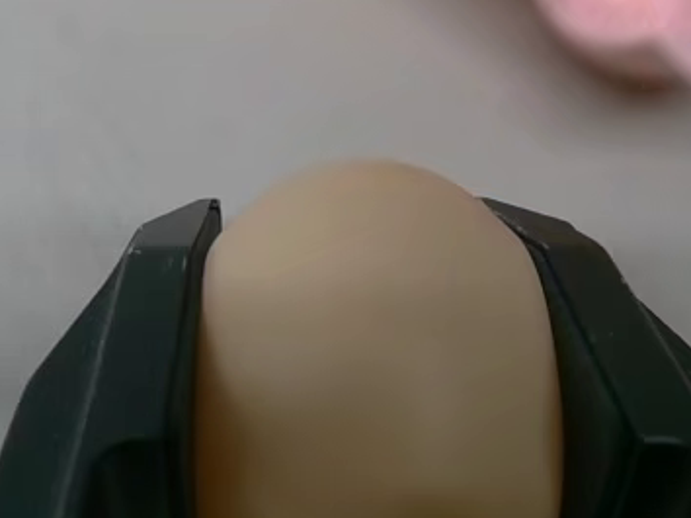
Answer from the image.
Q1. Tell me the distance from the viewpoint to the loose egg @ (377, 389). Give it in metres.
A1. 0.069

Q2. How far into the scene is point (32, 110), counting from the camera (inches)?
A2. 4.8

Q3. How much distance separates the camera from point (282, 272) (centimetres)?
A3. 7.3

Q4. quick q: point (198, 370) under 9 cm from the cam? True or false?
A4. true

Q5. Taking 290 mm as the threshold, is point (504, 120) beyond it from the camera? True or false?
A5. false

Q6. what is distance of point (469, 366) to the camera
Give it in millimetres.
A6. 70

